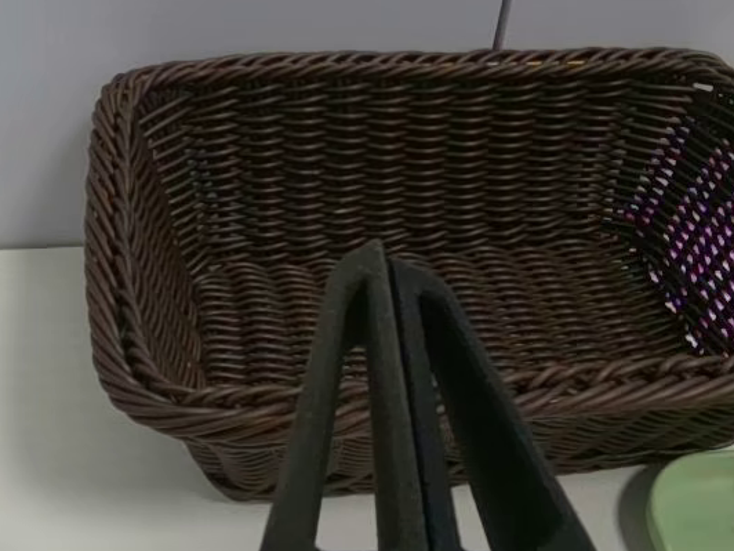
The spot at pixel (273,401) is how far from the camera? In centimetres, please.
26.7cm
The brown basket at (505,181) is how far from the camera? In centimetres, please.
45.1cm
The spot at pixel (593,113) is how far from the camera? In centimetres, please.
43.9cm
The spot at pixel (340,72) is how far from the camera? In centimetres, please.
39.9cm
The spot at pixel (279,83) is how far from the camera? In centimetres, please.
39.7cm
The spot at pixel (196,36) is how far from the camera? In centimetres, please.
39.2cm
